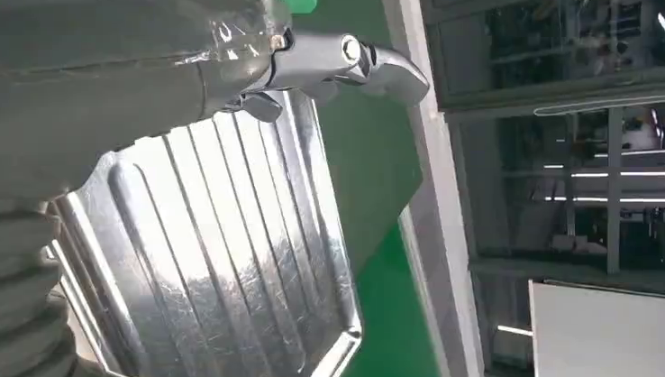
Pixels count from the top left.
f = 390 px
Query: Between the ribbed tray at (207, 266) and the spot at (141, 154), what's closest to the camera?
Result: The spot at (141, 154)
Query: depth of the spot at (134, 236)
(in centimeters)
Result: Approx. 22.0 cm
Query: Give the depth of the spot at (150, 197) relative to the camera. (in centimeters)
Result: Approx. 22.9 cm
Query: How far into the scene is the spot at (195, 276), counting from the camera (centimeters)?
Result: Approx. 25.1 cm
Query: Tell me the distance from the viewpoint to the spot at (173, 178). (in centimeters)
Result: Approx. 24.3 cm
